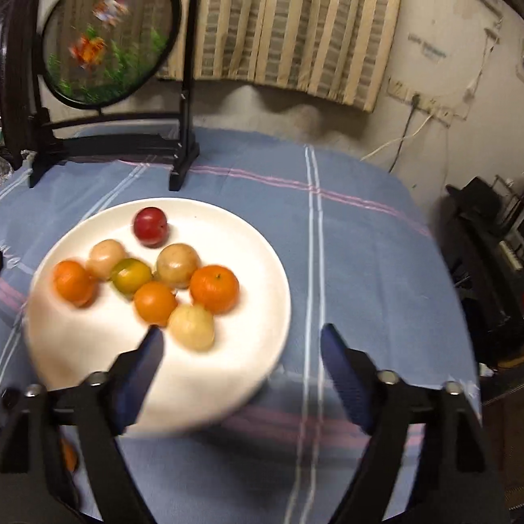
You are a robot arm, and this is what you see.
<question>If you stood in front of the camera, facing it, which way, right or left, would you turn your head to look straight at the red fruit @ x=149, y=224?
A) left
B) right</question>
<answer>B</answer>
<question>Suppose a half-photo thumbnail must include the red fruit @ x=149, y=224. Which half, right or left, should it show?
A) right
B) left</question>
<answer>B</answer>
